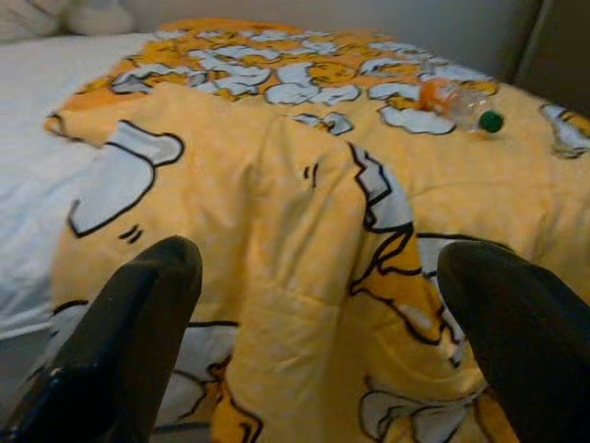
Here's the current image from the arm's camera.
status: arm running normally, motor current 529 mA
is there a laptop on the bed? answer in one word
no
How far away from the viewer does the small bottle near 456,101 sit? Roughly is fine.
Looking through the camera, the small bottle near 456,101 is about 523 millimetres away.
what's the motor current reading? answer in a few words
529 mA
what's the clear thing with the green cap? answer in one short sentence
it's a plastic bottle.
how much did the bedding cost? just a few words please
can't tell from the photo
